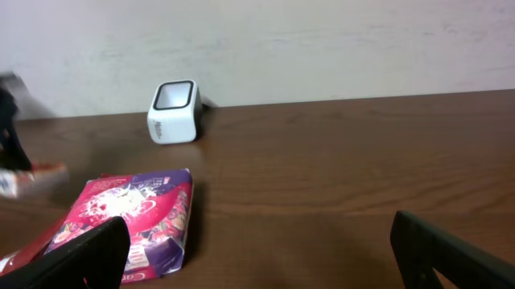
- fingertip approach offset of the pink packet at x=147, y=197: 15 cm.
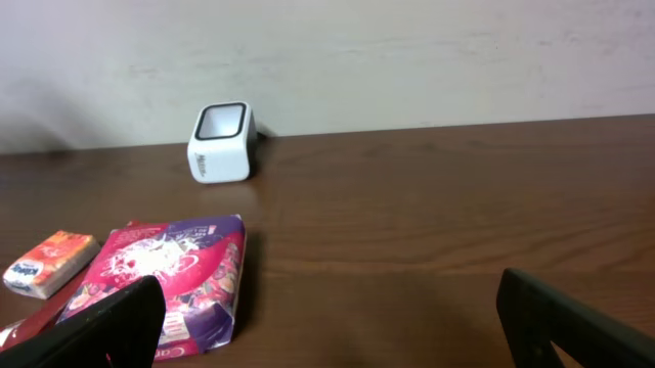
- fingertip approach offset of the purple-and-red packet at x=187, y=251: 15 cm.
